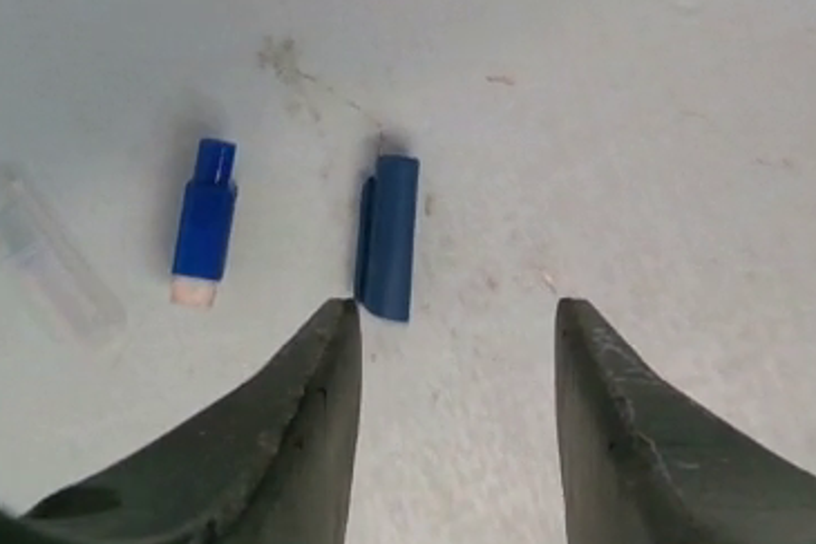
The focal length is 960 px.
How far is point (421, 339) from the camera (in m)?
0.25
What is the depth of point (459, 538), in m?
0.26
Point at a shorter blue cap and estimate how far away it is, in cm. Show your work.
Position in the image: (204, 207)
Edge pixels: (194, 301), (217, 139)
Apparent size = √((217 - 194)² + (301 - 139)²) = 164 px
Actual size ≈ 3.9 cm
Distance = focal length · actual size / apparent size = 960 · 3.9 / 164 = 22.8 cm
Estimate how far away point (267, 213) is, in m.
0.24
